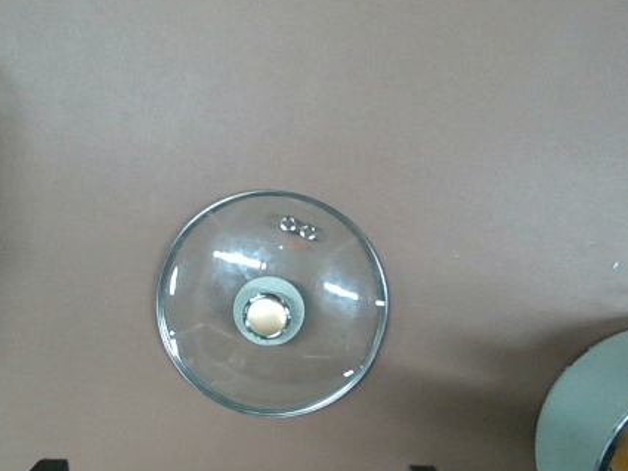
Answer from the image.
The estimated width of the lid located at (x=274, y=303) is 24.1 cm.
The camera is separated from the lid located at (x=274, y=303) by 54.7 cm.
